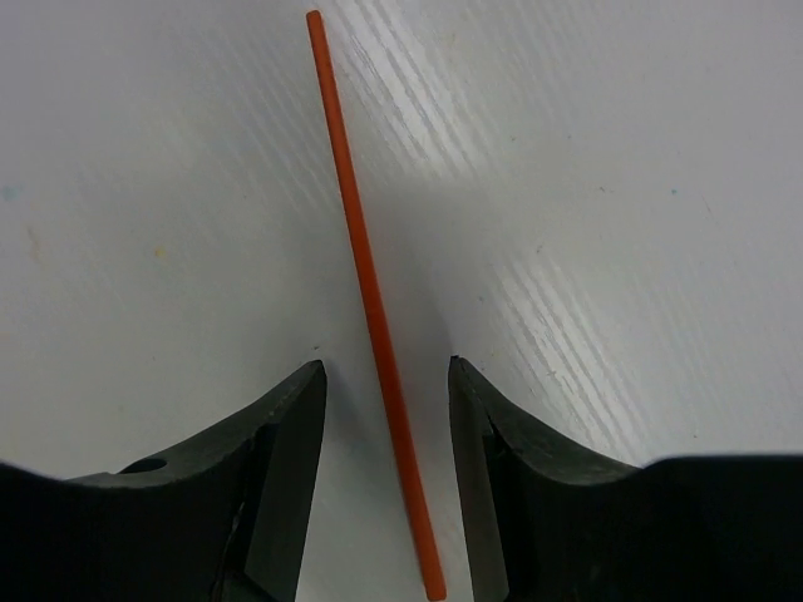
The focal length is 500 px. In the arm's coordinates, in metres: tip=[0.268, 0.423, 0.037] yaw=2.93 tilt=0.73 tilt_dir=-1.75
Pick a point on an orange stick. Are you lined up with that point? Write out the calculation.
Orange stick: at (358, 232)
Where the gripper would land if lowered straight down: (389, 359)
Offset right in the image ≈ -0.008 m
Offset up in the image ≈ 0.040 m
Image right, in the arm's axes = (cos(yaw), sin(yaw)) = (cos(2.93), sin(2.93)) = (-0.978, 0.210)
Image up, in the arm's axes = (-sin(yaw), cos(yaw)) = (-0.210, -0.978)
Move = offset right × image right + offset up × image up = -0.008 × (-0.978, 0.210) + 0.040 × (-0.210, -0.978) = (-0.001, -0.041) m
Goal = tip + move = (0.268, 0.423) + (-0.001, -0.041) = (0.267, 0.382) m
Distance to move = √((-0.001)² + (-0.041)²) = 0.041 m
Lined up (within 0.02 m)? 0.041 ≥ 0.02, so no
